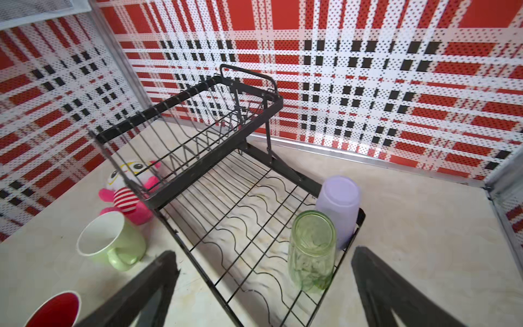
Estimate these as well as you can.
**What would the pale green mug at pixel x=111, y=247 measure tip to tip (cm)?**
11.7

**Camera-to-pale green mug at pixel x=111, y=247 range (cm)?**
33.6

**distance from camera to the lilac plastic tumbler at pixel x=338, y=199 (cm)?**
29.7

